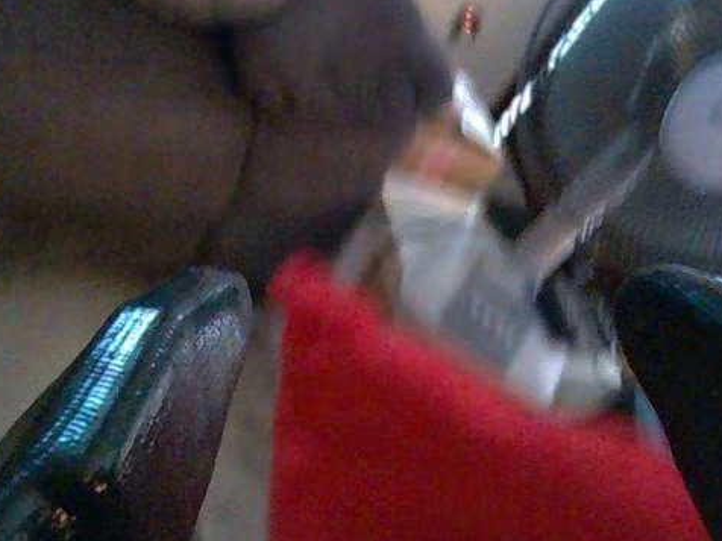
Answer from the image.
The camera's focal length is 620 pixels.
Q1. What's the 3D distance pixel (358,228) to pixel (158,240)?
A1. 29.7 centimeters

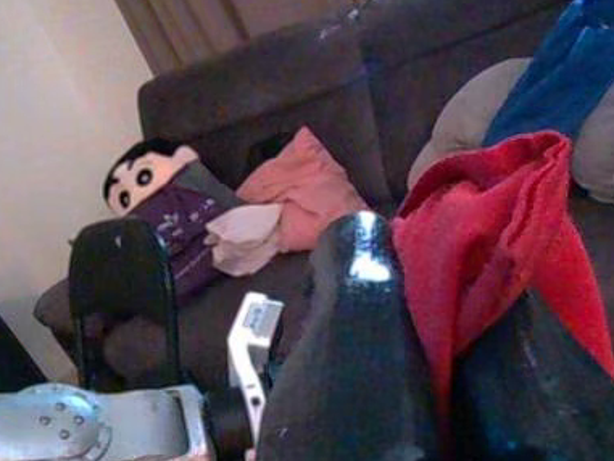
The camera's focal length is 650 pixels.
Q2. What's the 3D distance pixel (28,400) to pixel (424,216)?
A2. 30.6 centimeters

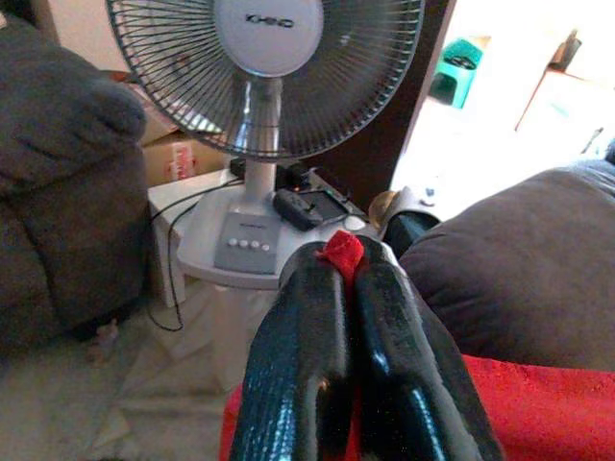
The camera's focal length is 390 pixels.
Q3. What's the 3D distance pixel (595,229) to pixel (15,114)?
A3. 85.1 centimeters

